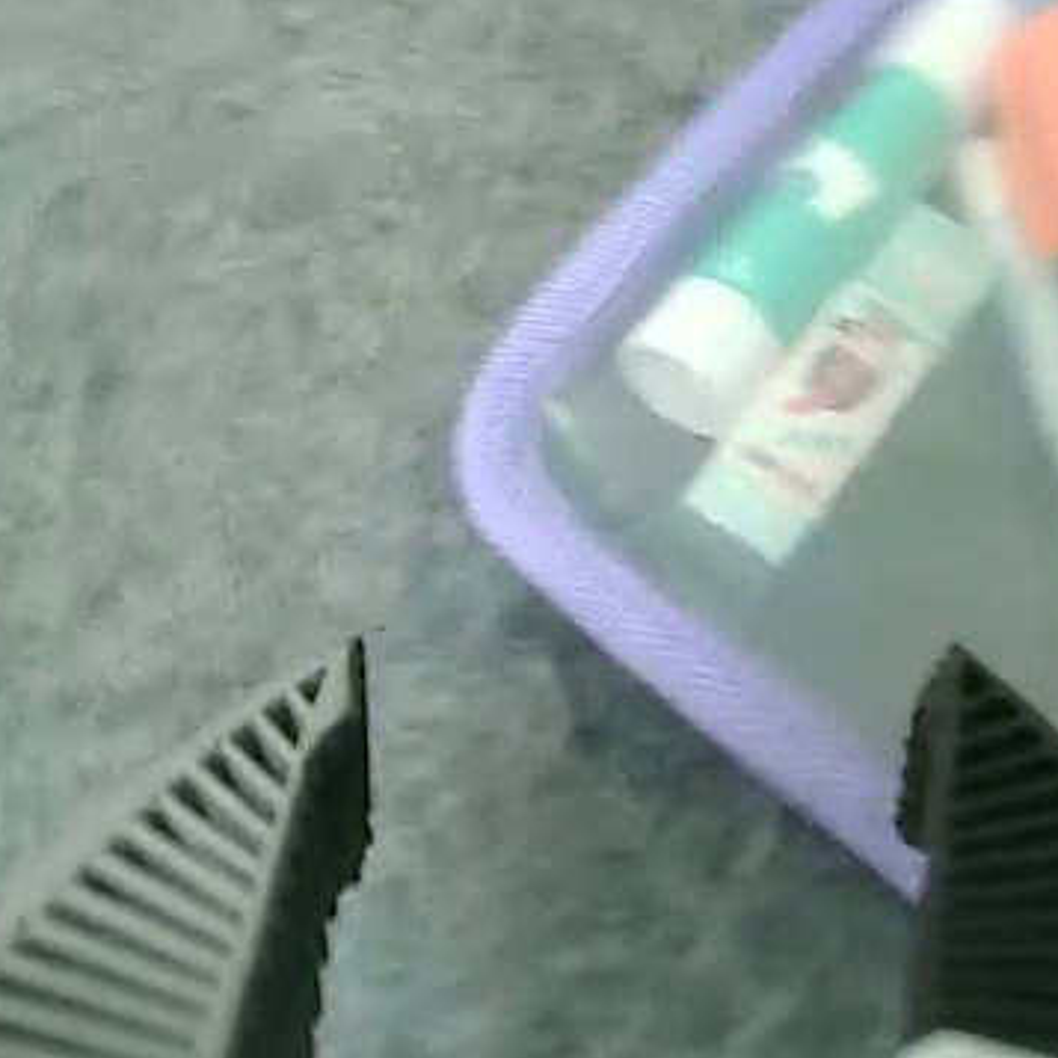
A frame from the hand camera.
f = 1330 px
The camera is 18.0 cm above the tabletop.
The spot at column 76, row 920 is 8.5 cm above the tabletop.
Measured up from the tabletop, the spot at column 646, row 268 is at 1.6 cm.
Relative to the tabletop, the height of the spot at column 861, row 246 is 1.6 cm.
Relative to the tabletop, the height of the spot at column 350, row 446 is 0.0 cm.
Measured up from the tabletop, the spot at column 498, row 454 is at 1.6 cm.
